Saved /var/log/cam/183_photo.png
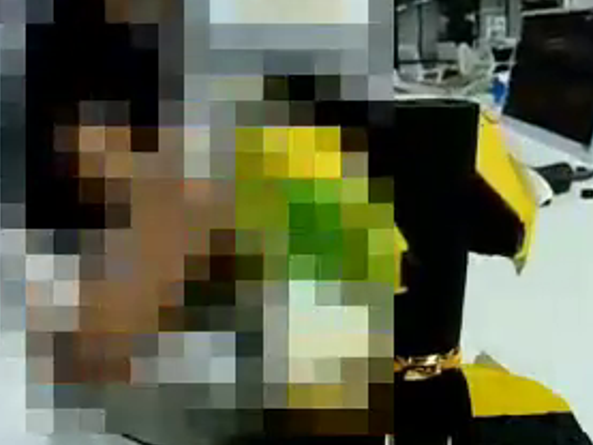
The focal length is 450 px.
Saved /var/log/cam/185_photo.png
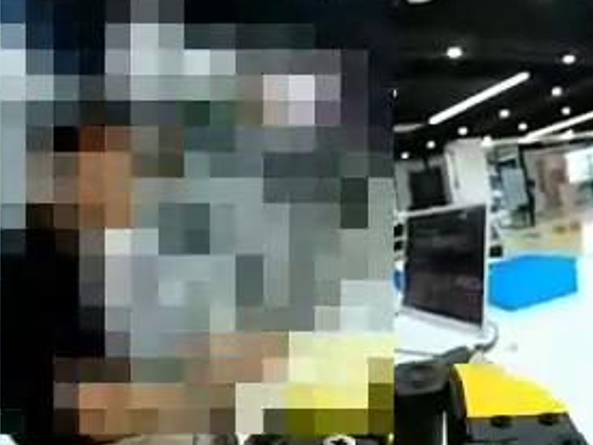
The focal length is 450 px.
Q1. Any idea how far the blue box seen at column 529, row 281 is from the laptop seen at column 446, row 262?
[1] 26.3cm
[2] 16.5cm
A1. 1

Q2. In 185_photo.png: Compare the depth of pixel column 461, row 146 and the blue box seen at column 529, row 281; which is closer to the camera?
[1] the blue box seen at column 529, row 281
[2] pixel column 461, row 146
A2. 1

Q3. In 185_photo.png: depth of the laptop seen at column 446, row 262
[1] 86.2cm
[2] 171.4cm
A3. 1

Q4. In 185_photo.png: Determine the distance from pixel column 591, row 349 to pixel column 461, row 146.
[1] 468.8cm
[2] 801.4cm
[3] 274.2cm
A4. 1

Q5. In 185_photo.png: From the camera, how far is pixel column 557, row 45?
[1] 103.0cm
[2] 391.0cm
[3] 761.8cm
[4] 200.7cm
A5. 2

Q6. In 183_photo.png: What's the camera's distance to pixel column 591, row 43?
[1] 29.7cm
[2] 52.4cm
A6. 2

